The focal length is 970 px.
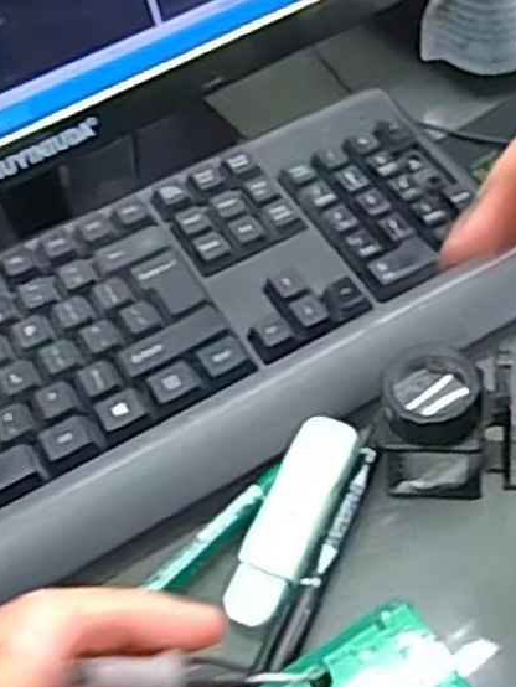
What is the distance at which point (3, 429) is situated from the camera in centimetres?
41.3

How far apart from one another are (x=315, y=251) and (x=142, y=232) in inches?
3.33

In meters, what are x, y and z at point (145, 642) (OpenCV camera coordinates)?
(-0.027, 0.072, 0.246)

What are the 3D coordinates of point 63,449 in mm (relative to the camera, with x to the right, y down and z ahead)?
(-78, 42, 407)

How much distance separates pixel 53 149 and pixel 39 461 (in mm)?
155

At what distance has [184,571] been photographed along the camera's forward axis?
0.39m

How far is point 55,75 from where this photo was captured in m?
0.46

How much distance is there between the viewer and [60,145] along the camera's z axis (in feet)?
1.54

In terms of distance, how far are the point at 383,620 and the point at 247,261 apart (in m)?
0.19

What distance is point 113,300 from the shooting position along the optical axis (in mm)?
445

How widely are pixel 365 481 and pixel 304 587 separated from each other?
51 millimetres

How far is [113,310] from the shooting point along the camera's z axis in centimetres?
44.1

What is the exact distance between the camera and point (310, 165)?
1.594ft

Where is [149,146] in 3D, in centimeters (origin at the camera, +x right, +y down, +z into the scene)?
(-6.1, -11.2, 54.8)

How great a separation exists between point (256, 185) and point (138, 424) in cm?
14.0

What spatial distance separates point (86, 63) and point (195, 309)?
0.435 feet

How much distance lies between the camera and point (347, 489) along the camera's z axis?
0.40 m

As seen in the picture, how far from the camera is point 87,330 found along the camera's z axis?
43.7cm
